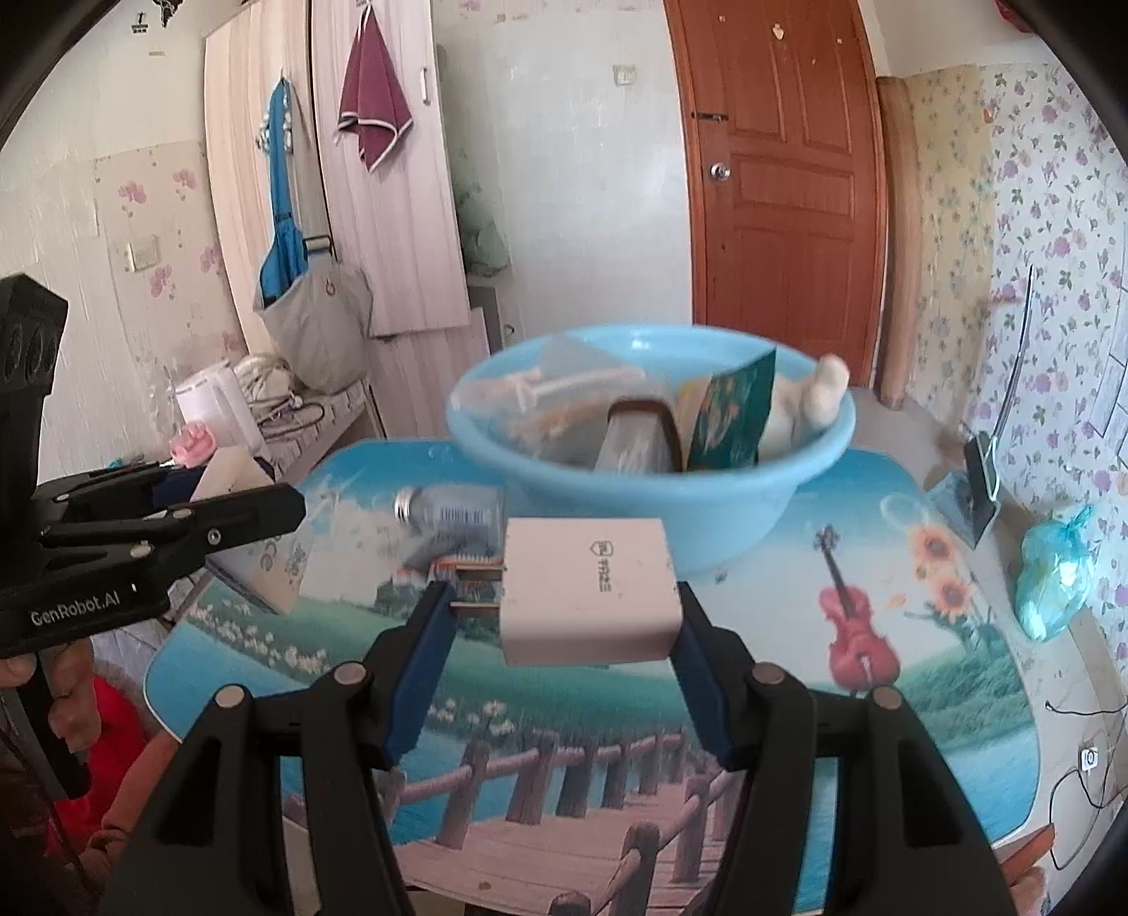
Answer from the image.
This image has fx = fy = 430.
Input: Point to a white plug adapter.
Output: (588,591)
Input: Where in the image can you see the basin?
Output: (706,536)
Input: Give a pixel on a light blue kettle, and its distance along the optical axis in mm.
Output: I don't see a light blue kettle.
